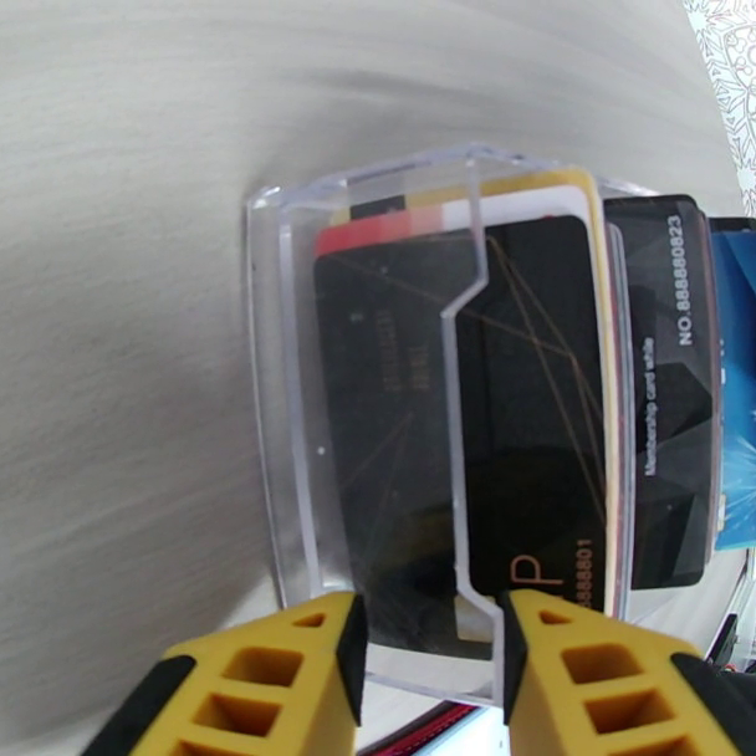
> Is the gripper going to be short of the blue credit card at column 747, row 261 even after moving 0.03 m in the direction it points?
Yep
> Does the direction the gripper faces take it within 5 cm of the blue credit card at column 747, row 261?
Nope
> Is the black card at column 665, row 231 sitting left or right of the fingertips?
Right, that's it.
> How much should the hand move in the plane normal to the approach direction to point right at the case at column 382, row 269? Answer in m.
Move 0.007 m left and 0.060 m up.
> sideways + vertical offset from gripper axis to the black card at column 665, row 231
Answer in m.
Shift 0.046 m right and 0.067 m up.
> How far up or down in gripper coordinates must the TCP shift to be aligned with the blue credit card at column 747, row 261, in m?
Go 0.059 m up.
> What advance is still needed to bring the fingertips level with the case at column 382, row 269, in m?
The case at column 382, row 269: 0.027 m.
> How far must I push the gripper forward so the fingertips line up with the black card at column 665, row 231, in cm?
Still 3.2 cm.
